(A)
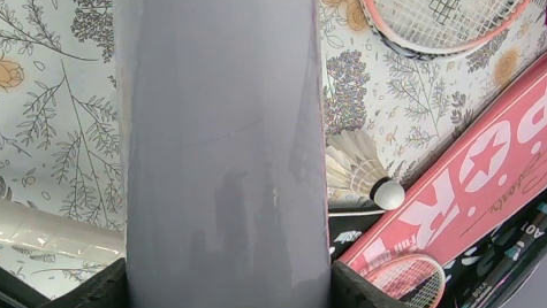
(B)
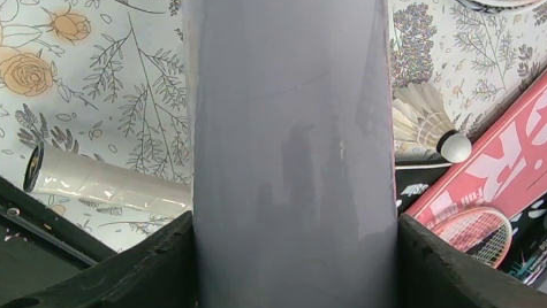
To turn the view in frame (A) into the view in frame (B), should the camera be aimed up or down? down
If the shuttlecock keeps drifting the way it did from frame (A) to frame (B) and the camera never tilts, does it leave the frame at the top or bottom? top
